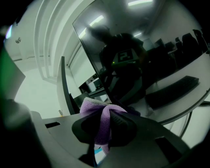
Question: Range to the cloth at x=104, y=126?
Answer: approx. 9.0 cm

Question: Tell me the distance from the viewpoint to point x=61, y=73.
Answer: approx. 14.6 cm

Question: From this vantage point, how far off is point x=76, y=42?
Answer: approx. 58.2 cm

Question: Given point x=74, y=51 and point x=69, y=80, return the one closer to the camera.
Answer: point x=74, y=51

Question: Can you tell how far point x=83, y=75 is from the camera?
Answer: approx. 81.0 cm

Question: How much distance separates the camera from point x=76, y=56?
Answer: approx. 77.8 cm

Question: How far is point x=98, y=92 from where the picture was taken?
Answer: approx. 83.1 cm

